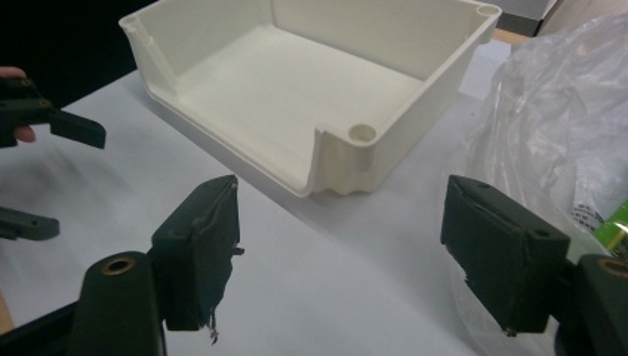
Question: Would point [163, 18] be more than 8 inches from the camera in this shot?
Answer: Yes

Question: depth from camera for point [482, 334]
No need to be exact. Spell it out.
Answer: Seven inches

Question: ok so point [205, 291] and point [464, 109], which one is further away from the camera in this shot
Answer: Point [464, 109]

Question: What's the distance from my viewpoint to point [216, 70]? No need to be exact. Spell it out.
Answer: Fifteen inches

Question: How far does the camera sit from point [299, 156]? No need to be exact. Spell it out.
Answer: Eleven inches

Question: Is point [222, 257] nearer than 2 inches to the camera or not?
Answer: No

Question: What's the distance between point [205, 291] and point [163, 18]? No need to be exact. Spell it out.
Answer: Fourteen inches

